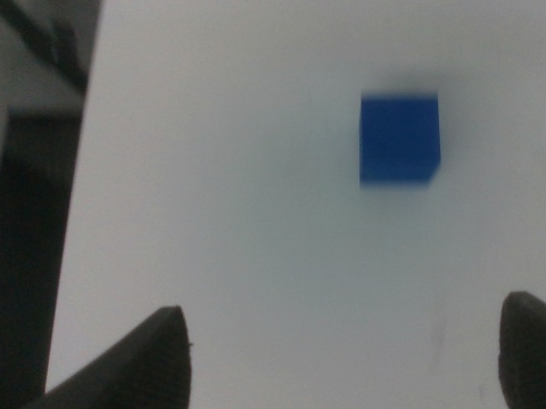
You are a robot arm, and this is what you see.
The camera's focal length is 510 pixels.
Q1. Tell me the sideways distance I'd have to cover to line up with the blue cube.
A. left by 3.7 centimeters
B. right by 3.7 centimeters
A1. B

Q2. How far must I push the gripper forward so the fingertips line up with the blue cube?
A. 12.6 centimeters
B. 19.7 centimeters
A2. B

